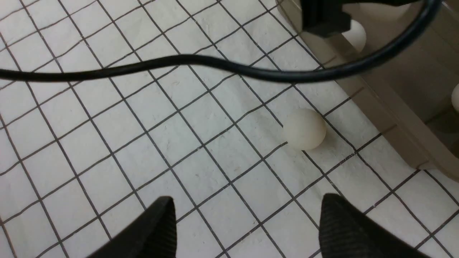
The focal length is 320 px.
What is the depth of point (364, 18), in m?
0.38
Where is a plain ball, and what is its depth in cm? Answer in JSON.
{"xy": [305, 127], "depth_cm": 29.9}
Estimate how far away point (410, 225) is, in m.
0.29
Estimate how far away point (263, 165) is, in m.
0.32
